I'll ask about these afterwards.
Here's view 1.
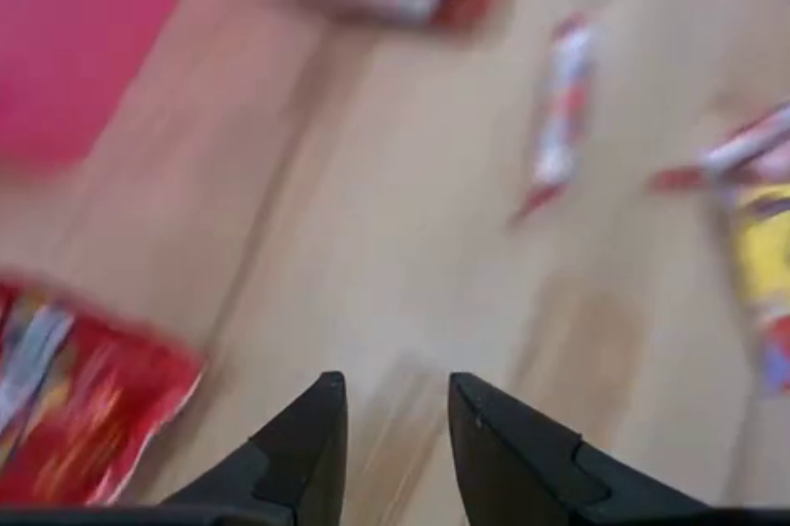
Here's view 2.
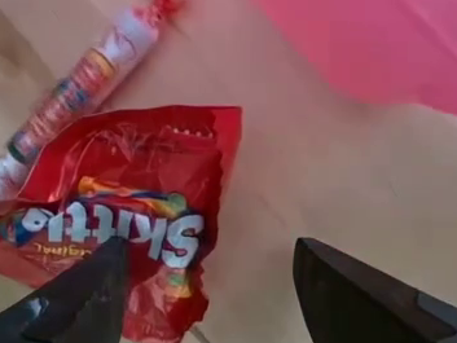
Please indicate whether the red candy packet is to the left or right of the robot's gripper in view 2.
left
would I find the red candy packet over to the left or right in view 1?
left
